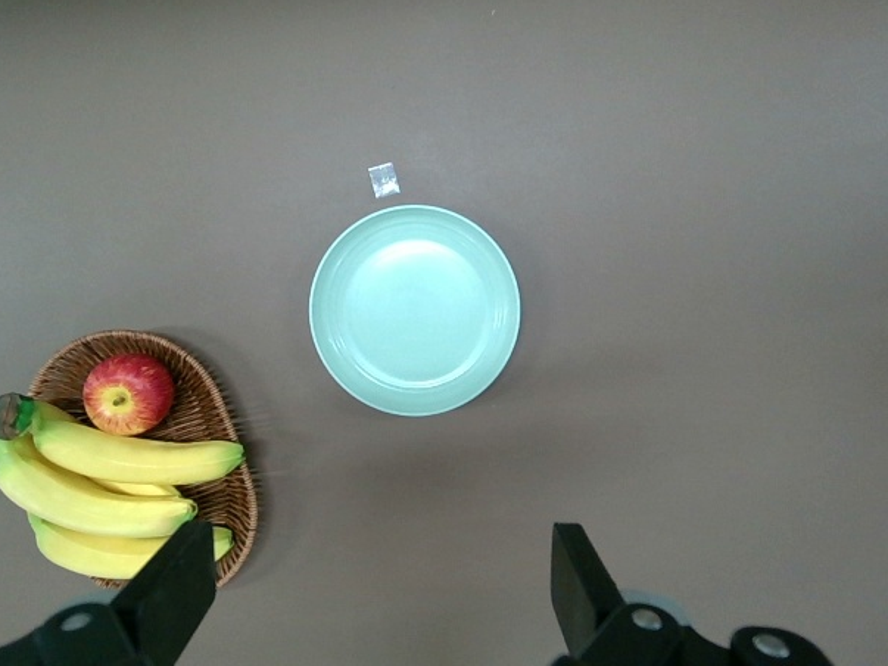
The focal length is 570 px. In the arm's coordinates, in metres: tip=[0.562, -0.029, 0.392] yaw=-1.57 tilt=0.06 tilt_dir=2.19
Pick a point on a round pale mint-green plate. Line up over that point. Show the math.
Round pale mint-green plate: pixel (414, 310)
Going straight down, the gripper lands at: (430, 334)
Offset right in the picture ≈ -0.014 m
Offset up in the picture ≈ 0.024 m
Picture right, in the arm's axes = (cos(yaw), sin(yaw)) = (cos(-1.57), sin(-1.57)) = (0.001, -1.000)
Picture up, in the arm's axes = (-sin(yaw), cos(yaw)) = (1.000, 0.001)
Move = offset right * picture right + offset up * picture up = -0.014 * (0.001, -1.000) + 0.024 * (1.000, 0.001) = (0.024, 0.014) m
New position = tip + move = (0.562, -0.029) + (0.024, 0.014) = (0.586, -0.015) m
Distance to move = sqrt(0.024^2 + 0.014^2) = 0.028 m
Lined up already (within 0.02 m)? 0.028 >= 0.02, so no
